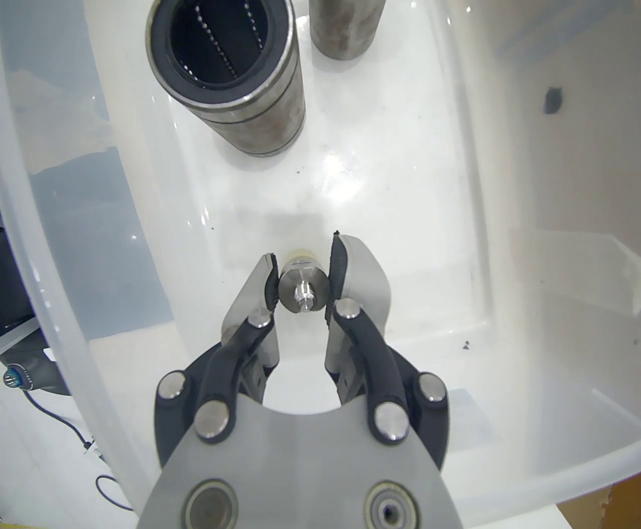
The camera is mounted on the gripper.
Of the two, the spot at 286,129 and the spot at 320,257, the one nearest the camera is the spot at 286,129.
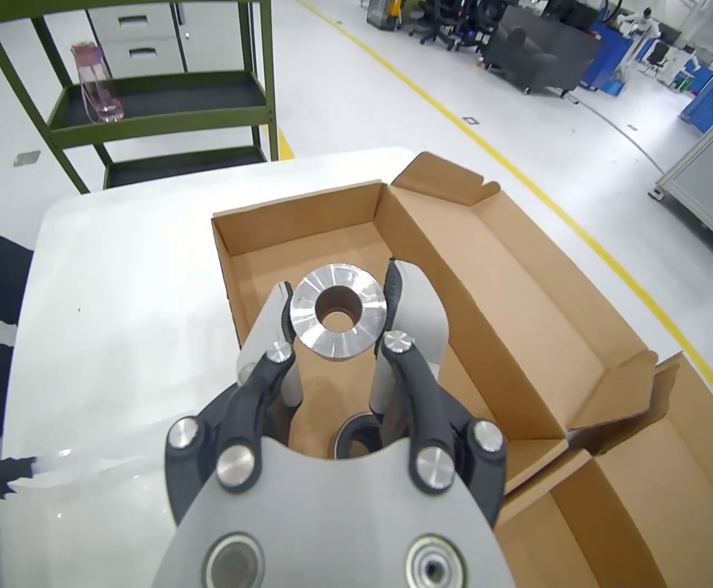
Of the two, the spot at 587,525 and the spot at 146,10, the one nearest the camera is the spot at 587,525.
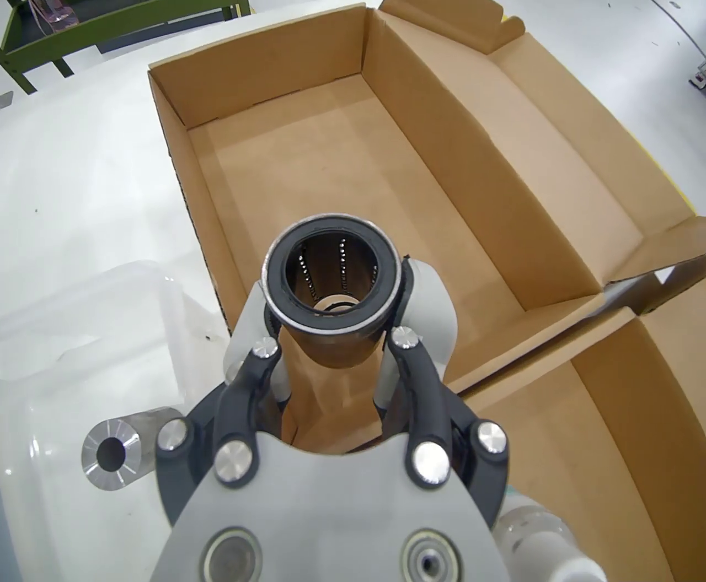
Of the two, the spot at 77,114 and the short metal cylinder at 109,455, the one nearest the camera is the short metal cylinder at 109,455.
